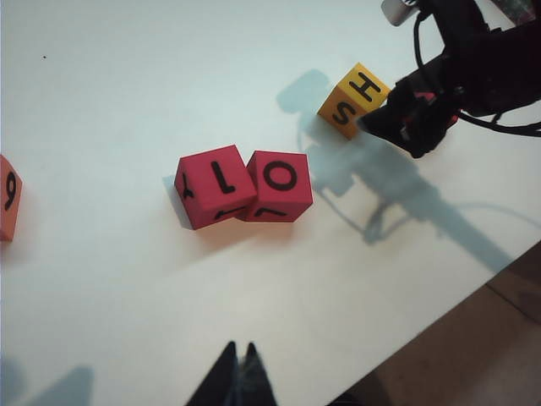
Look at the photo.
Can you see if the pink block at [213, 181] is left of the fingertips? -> yes
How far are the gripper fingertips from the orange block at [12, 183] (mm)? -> 276 millimeters
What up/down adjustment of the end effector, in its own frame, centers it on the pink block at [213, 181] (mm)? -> down: 57 millimeters
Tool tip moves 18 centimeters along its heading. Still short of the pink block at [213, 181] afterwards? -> yes
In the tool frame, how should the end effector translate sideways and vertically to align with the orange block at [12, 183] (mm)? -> left: 192 millimeters; down: 48 millimeters
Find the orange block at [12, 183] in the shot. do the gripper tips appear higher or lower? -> lower
